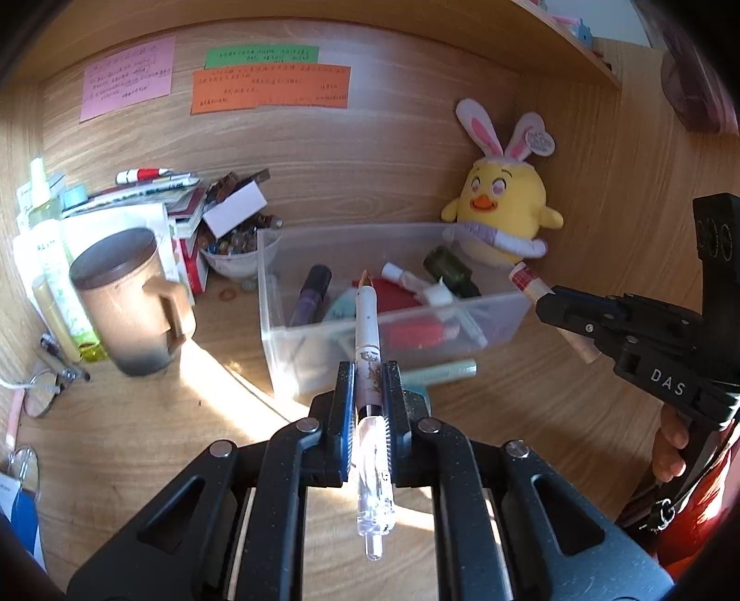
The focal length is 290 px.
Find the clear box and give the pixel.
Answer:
(287, 342)

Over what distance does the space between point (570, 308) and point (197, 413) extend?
0.28 m

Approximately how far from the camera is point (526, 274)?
165 millimetres

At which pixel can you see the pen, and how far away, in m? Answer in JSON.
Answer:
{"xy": [368, 324], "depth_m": 0.138}

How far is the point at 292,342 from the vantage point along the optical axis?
176 mm

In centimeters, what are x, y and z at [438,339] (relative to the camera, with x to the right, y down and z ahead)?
(5.9, 3.4, 23.5)

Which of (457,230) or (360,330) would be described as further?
(457,230)

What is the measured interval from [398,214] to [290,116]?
0.24 metres

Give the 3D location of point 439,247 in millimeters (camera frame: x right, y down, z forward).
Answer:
(89, -65, 347)

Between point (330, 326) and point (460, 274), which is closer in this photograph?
point (330, 326)

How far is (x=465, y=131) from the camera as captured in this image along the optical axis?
0.40 m

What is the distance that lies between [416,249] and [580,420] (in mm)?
286

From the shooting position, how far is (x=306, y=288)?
0.29 m

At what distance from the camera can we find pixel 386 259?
357mm

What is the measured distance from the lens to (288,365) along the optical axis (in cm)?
18.9

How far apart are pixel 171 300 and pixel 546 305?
0.838 ft

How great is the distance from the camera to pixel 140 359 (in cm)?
18.6

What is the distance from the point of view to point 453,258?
1.115ft

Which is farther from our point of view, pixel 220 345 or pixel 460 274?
pixel 460 274
